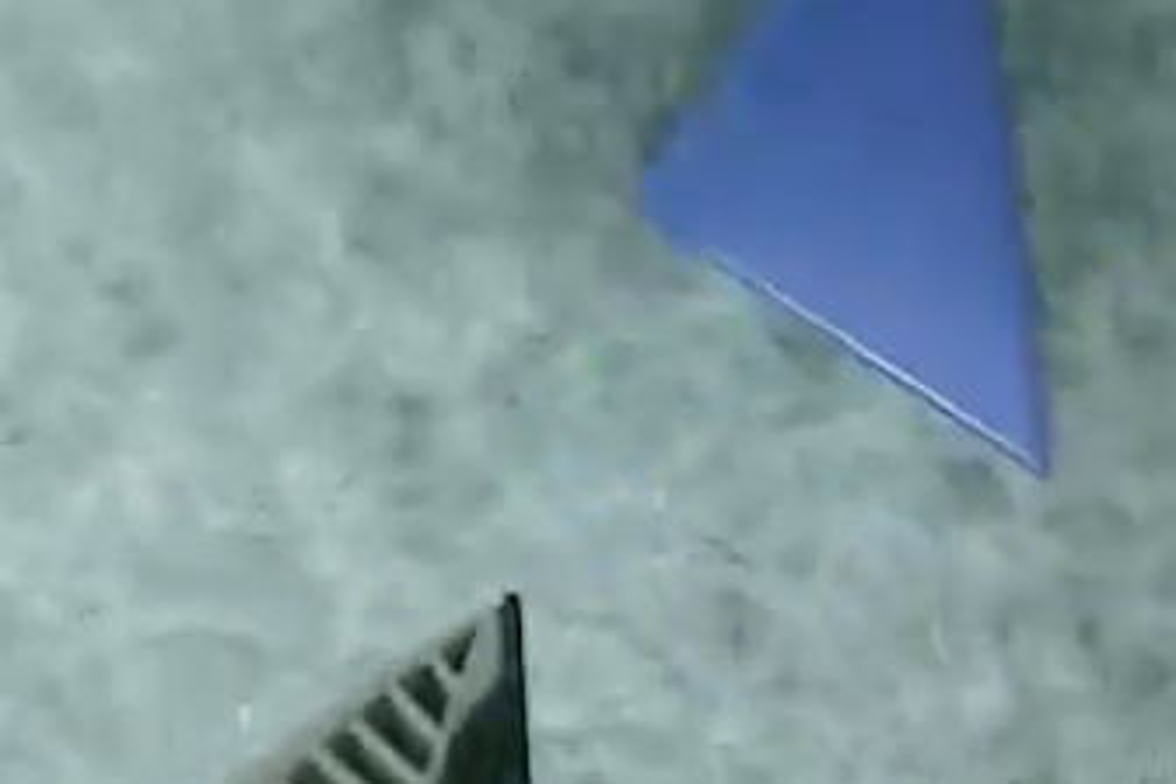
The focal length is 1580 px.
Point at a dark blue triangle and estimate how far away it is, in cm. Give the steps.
Pixel: (876, 127)
Edge pixels: (656, 153), (1006, 108)
Size in the image = sqrt((1006 - 656)^2 + (153 - 108)^2) = 353 px
Physical size: about 3.5 cm
Depth = focal length * physical size / size in the image = 1580 * 3.5 / 353 = 15.7 cm
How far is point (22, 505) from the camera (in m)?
0.176
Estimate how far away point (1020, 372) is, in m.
0.164
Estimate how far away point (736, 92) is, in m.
0.155
